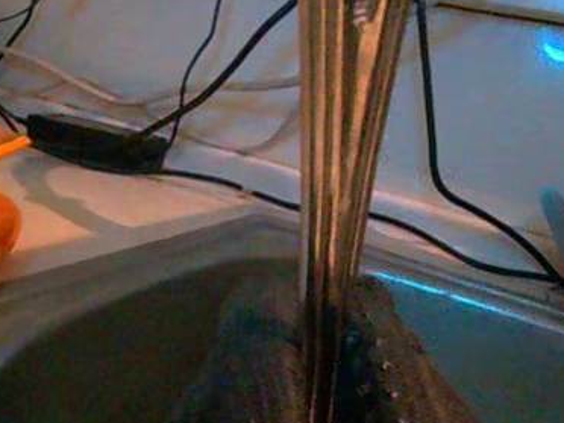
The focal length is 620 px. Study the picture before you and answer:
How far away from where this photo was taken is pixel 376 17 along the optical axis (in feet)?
0.235

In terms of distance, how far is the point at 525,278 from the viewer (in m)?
0.487

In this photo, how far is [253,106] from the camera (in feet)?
1.919

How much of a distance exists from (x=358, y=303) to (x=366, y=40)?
34 millimetres

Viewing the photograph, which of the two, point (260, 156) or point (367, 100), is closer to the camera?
point (367, 100)

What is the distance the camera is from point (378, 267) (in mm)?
461

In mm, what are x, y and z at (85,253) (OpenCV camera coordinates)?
(-117, 26, 356)

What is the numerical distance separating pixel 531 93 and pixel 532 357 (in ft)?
0.672

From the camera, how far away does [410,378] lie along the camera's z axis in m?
0.068

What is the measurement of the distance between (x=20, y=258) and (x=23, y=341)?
8.7 centimetres

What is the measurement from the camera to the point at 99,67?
63.9 cm

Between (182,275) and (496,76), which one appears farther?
(496,76)

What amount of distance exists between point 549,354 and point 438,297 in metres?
0.083

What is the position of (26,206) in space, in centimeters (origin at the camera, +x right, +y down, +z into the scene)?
(-17.8, -0.3, 41.8)

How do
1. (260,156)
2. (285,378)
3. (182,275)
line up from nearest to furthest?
(285,378) < (182,275) < (260,156)

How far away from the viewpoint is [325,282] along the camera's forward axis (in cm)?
7.8

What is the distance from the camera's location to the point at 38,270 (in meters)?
0.314

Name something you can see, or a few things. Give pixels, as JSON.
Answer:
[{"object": "thin metal utensil handle", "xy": [343, 35]}]
